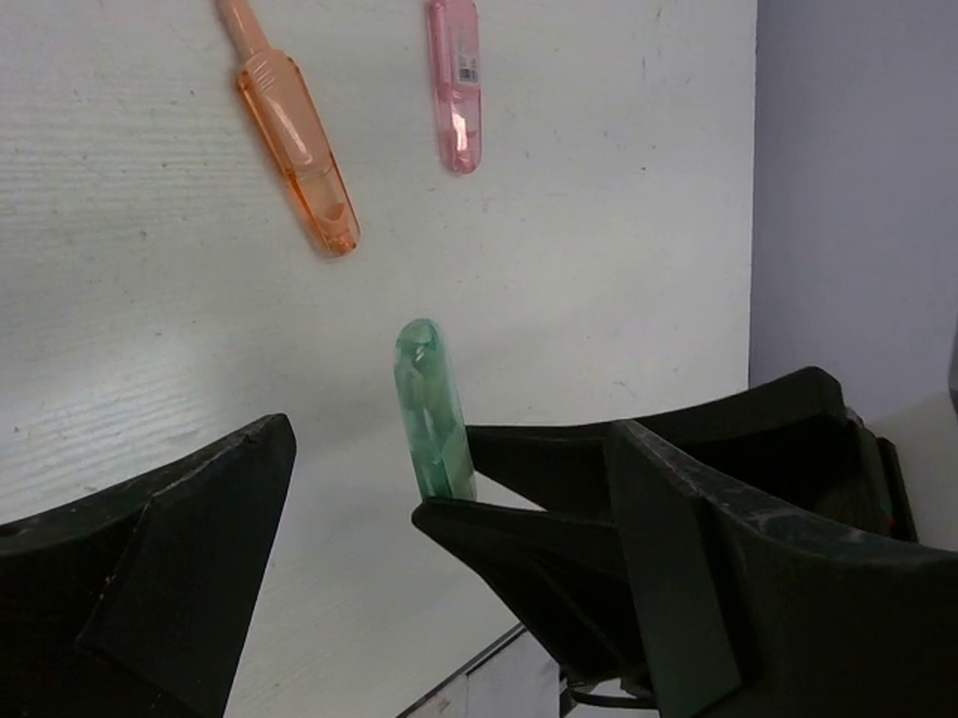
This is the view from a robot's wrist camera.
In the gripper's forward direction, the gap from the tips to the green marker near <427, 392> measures 1.6cm.
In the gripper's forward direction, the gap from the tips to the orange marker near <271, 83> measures 15.4cm.
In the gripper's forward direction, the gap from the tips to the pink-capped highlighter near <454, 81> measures 21.6cm.
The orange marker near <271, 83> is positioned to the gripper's left.
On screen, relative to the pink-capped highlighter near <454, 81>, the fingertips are lower.
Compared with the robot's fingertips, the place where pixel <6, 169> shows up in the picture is higher.
